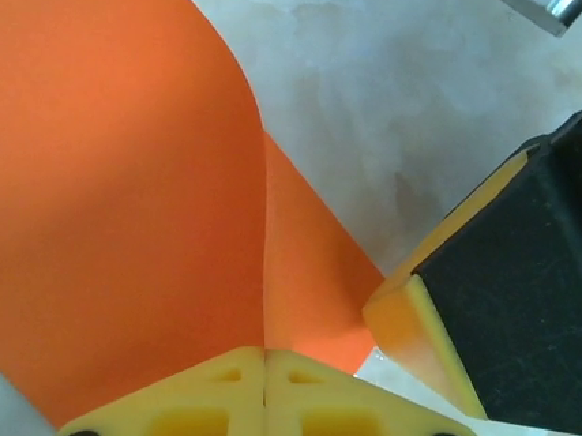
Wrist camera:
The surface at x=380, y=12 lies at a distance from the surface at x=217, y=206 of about 9.4 centimetres.
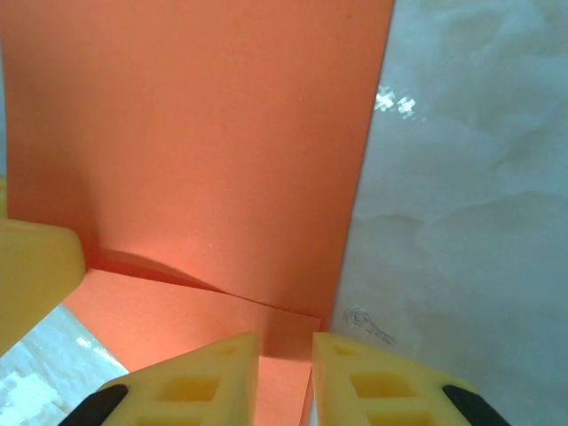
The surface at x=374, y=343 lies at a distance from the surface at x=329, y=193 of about 4.0 centimetres.
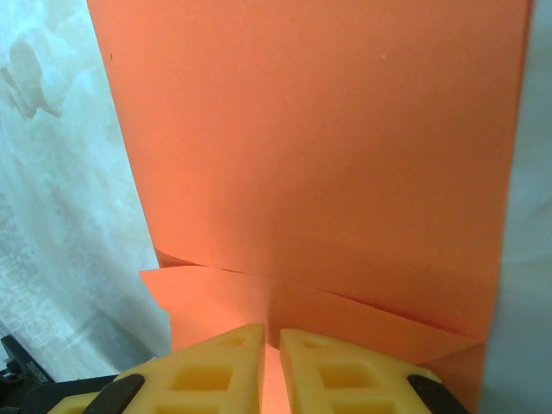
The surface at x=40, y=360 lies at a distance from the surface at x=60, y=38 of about 36.5 centimetres.
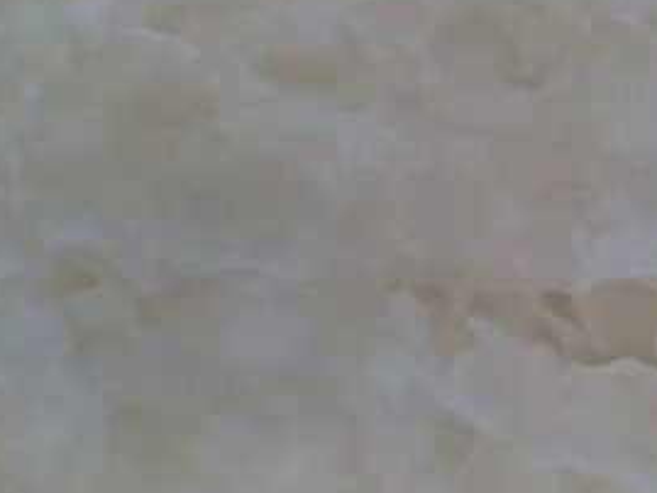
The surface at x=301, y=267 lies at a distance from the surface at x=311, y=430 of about 4.4 centimetres.
